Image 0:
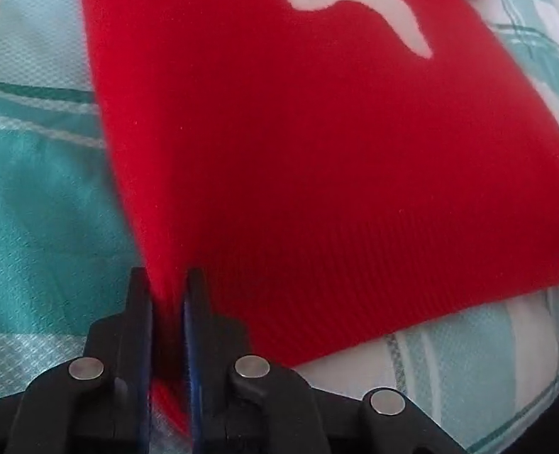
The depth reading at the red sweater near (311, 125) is 17 centimeters.
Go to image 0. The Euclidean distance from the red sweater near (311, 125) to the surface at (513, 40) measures 34 centimeters.
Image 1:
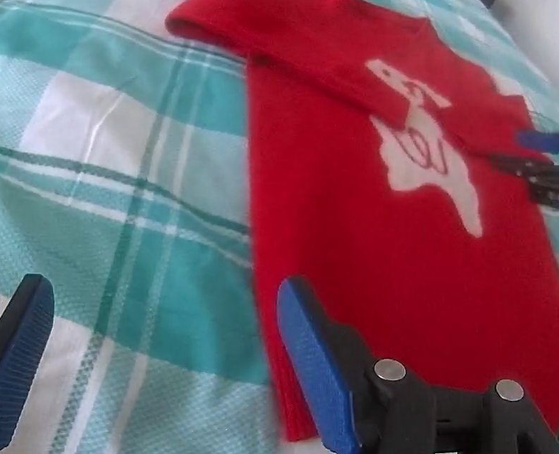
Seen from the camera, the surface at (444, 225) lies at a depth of 32 centimeters.
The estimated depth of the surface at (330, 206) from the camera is 28 centimeters.
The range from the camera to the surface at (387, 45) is 47 centimeters.
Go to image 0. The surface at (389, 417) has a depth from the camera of 7 centimeters.
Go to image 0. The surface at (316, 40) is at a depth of 20 centimeters.
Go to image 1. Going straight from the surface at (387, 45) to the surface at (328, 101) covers 19 centimeters.
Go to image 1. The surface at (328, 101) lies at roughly 35 centimeters from the camera.
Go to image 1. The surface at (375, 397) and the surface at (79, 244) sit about 16 centimeters from each other.
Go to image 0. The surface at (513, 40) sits 38 centimeters from the camera.
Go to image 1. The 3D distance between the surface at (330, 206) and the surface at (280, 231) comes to 5 centimeters.
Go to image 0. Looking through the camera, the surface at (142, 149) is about 14 centimeters away.
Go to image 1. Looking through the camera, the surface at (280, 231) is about 24 centimeters away.
